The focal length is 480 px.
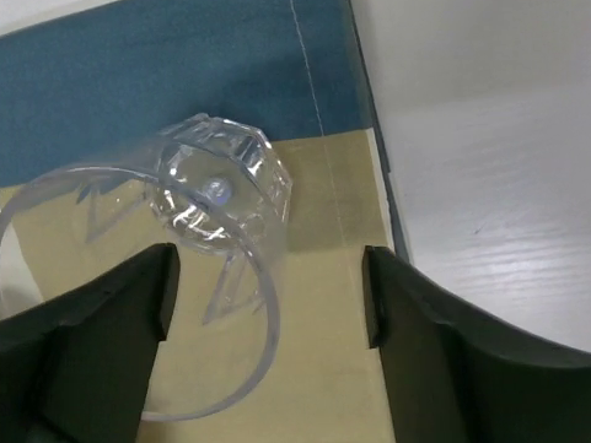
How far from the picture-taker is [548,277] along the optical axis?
0.670 ft

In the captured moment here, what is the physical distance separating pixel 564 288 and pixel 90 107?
8.43 inches

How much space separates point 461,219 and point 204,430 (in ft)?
0.589

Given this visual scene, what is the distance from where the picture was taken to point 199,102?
7.54 inches

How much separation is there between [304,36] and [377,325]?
10.7cm

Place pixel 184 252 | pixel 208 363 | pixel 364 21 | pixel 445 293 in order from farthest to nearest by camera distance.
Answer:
pixel 208 363, pixel 184 252, pixel 364 21, pixel 445 293

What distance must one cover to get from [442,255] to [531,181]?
4.6 cm

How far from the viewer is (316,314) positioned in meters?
0.227

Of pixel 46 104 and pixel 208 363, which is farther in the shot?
pixel 208 363

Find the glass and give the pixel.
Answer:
(215,192)

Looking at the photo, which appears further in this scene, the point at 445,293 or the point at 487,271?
the point at 487,271

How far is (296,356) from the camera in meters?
0.238

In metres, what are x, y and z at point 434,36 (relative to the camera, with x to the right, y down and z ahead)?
(0.050, -0.067, 0.171)

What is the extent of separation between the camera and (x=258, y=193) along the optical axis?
192 millimetres

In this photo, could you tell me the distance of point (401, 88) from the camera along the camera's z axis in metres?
0.180

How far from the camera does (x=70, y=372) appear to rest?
3.30 inches

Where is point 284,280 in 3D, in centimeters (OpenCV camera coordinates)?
(-0.5, 2.7, 22.1)

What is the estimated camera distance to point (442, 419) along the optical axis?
0.266ft
